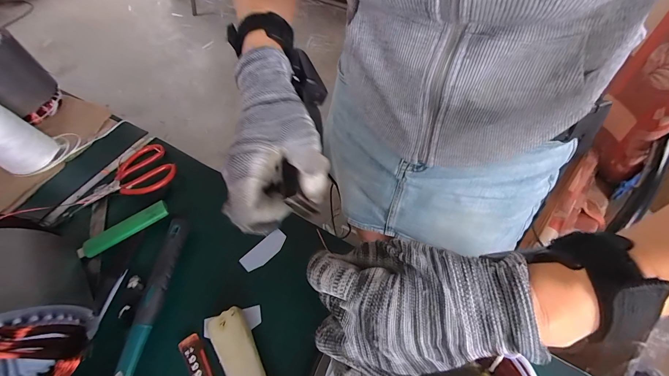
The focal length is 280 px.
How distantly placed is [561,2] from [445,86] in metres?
0.107

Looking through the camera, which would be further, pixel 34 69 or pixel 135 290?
pixel 34 69

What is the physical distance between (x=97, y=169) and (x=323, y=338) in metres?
0.518

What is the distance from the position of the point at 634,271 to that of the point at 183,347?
0.404 metres

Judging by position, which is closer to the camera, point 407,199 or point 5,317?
point 5,317

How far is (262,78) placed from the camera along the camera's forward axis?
223mm

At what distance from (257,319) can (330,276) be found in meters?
0.243

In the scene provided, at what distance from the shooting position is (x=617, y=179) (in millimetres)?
707

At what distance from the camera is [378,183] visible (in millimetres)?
443

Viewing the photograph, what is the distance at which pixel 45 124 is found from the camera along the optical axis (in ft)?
1.704

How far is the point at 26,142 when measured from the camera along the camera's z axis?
460 millimetres

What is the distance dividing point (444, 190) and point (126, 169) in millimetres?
507

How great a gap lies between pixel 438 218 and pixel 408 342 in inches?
12.61

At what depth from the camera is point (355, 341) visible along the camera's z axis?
6.39 inches

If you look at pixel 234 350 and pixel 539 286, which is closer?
pixel 539 286

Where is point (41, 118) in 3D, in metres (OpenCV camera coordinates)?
(-0.549, -0.131, 0.532)

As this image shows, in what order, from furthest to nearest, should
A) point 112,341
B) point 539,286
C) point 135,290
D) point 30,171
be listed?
point 30,171 > point 135,290 > point 112,341 > point 539,286

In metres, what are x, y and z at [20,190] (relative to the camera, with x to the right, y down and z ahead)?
(-0.501, 0.004, 0.453)

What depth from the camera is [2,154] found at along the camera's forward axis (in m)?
0.428

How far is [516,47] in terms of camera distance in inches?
8.50

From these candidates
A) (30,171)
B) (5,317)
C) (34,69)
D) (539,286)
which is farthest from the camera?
(34,69)

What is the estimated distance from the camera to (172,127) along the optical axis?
1.624 meters

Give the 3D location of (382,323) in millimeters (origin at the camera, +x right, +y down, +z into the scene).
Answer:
(25, 71, 150)
